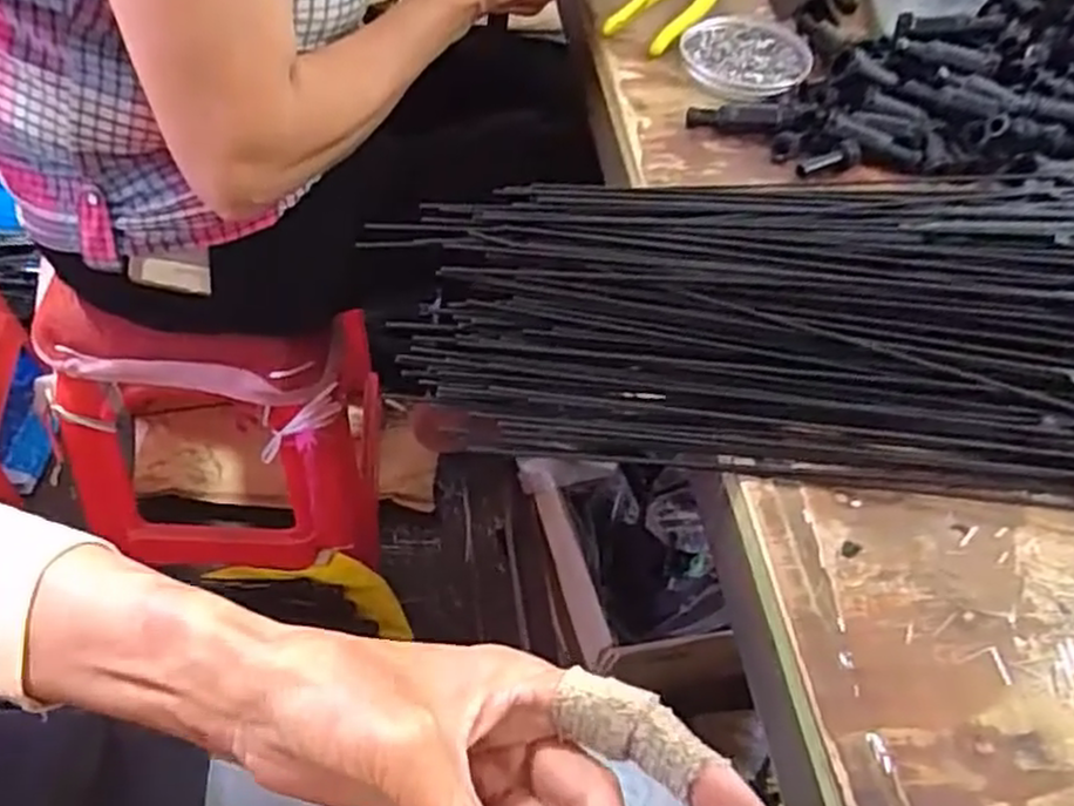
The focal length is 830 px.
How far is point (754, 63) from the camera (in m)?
0.597
